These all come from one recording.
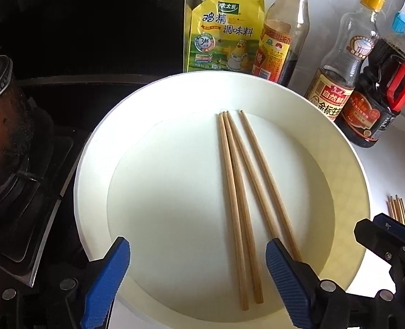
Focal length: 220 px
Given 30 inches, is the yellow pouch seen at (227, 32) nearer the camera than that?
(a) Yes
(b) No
(a) Yes
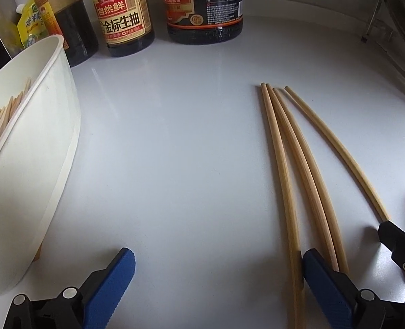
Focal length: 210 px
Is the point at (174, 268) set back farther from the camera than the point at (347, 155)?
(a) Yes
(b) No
(b) No
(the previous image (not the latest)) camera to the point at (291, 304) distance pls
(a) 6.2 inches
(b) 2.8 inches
(b) 2.8 inches
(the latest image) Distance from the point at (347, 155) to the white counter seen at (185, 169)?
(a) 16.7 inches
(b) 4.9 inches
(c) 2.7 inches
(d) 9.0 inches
(b) 4.9 inches
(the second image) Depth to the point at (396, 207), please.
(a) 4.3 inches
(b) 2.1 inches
(a) 4.3 inches
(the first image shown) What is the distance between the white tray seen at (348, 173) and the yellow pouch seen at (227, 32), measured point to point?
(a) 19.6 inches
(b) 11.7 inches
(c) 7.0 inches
(b) 11.7 inches
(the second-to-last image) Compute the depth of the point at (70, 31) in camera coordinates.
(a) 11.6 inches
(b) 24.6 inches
(a) 11.6 inches
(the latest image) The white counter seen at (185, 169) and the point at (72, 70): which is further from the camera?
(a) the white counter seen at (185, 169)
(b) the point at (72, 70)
(b) the point at (72, 70)
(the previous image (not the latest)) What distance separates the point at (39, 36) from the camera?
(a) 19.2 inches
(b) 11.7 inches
(b) 11.7 inches
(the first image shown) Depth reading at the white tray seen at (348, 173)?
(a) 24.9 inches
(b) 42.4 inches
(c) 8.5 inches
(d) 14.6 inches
(c) 8.5 inches
